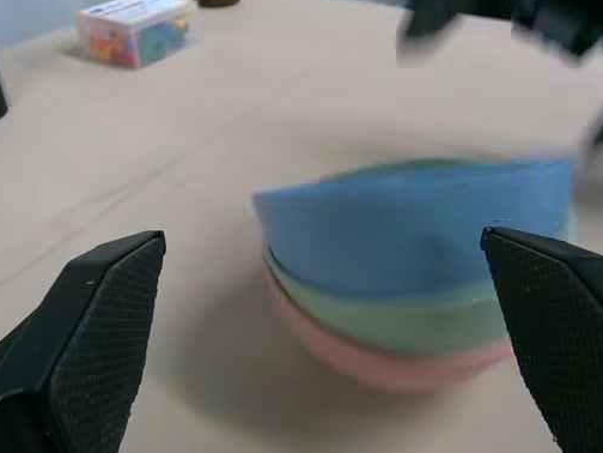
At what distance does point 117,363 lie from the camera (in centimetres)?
7.4

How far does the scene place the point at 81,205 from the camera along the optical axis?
356 millimetres

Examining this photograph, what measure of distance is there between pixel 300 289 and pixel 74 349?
12.3cm

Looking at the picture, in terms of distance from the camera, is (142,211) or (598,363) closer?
(598,363)

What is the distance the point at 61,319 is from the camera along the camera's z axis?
64mm

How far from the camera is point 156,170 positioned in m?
0.387

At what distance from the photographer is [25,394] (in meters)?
0.055

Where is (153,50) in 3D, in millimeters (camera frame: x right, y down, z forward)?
(-183, -219, 570)

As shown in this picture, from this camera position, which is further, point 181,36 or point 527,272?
point 181,36

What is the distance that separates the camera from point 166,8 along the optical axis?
0.571 m

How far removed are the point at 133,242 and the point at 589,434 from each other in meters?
0.080

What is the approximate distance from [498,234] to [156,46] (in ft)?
1.866

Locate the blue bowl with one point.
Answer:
[412,222]

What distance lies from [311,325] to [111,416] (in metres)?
0.118

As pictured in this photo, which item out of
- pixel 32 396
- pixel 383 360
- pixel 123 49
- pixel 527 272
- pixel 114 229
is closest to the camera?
pixel 32 396

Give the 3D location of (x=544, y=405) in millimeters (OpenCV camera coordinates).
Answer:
(41, 30, 81)

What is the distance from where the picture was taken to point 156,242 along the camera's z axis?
96 mm

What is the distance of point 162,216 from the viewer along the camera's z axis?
1.126 ft
